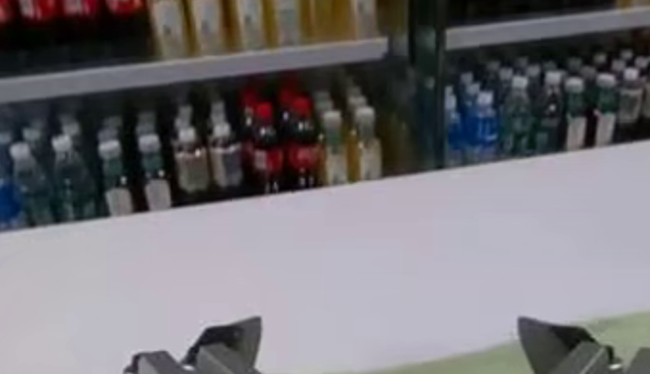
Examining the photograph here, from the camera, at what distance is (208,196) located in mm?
1286

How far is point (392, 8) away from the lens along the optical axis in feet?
3.84

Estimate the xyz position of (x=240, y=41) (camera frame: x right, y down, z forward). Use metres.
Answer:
(-0.156, -0.271, 1.180)

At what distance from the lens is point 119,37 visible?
114.5 cm

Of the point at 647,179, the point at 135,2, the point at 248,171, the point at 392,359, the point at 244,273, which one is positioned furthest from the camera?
the point at 248,171

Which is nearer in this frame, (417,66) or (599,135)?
(417,66)

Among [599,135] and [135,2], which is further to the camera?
[599,135]

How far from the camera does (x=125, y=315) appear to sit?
409 mm

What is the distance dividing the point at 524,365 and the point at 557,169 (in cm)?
24.5

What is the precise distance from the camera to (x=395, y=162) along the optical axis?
4.358 ft

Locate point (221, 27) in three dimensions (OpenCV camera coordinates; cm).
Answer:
(-18.8, -29.0, 116.0)

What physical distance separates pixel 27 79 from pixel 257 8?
0.41 m

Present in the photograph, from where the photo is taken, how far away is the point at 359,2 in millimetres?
1192

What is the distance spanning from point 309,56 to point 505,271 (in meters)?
0.83

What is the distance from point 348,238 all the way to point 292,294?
0.239 feet

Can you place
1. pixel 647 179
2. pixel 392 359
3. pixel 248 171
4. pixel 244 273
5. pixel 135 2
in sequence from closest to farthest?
pixel 392 359 → pixel 244 273 → pixel 647 179 → pixel 135 2 → pixel 248 171

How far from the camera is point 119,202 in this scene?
1.24 meters

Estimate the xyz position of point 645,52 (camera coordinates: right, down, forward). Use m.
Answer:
(0.776, -0.325, 1.487)

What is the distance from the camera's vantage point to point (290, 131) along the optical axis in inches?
49.56

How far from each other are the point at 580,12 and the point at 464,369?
1.13 meters

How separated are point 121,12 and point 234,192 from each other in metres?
0.40

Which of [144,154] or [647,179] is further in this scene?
[144,154]

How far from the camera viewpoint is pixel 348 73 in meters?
1.46
